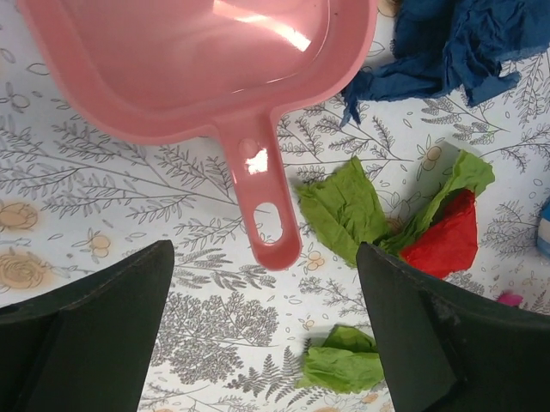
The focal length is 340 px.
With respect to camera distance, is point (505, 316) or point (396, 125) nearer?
point (505, 316)

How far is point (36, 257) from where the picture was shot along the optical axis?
0.199 meters

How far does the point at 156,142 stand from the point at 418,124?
15.7 centimetres

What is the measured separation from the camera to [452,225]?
0.743 feet

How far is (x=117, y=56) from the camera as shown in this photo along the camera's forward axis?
6.10 inches

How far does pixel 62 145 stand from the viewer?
0.171m

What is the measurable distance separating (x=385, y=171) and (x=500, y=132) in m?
0.085

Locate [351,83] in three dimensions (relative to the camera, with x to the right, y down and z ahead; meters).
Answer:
(0.044, -0.066, 0.177)

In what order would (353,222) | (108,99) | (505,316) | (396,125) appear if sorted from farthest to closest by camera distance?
(353,222) > (396,125) > (108,99) > (505,316)

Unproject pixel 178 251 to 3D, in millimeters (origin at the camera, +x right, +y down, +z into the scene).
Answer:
(-58, 27, 219)

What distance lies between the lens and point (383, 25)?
0.573 feet

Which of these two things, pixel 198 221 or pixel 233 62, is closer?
pixel 233 62

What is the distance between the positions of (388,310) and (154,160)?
0.461 feet

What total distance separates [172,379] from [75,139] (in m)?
0.211

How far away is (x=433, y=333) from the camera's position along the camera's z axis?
0.266 ft

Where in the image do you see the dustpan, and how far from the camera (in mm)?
[198,69], 166 mm

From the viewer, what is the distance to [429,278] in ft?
0.332

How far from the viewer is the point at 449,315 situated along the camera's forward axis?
74mm
